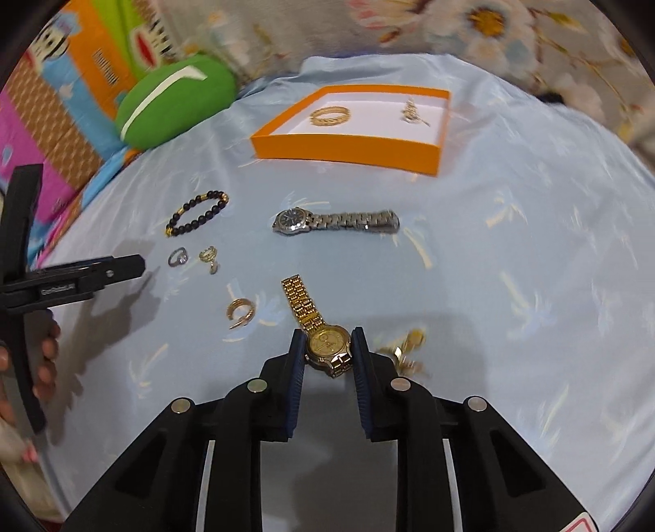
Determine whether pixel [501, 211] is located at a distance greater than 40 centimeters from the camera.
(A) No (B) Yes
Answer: (A)
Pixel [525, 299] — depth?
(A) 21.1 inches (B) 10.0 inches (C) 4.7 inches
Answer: (C)
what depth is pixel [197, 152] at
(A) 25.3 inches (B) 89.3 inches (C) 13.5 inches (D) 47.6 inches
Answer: (C)
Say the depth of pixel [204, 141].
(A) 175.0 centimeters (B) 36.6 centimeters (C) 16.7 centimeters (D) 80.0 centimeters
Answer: (B)
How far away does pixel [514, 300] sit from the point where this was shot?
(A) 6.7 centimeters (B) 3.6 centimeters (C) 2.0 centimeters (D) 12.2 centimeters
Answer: (D)
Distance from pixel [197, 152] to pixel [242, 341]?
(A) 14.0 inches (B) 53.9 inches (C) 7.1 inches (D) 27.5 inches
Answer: (A)
